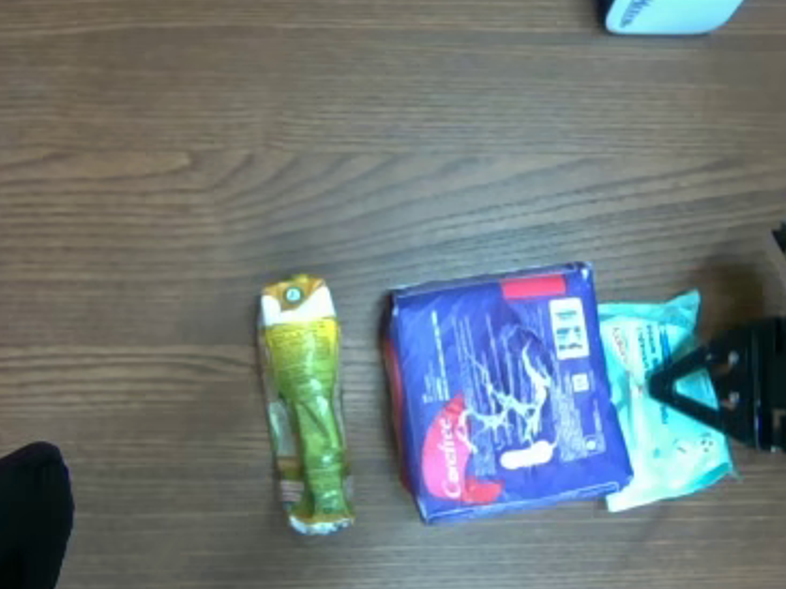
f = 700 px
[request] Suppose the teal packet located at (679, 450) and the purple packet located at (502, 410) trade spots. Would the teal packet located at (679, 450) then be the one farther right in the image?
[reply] No
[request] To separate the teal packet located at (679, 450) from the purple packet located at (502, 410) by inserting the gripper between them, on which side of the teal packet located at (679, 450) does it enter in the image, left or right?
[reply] Left
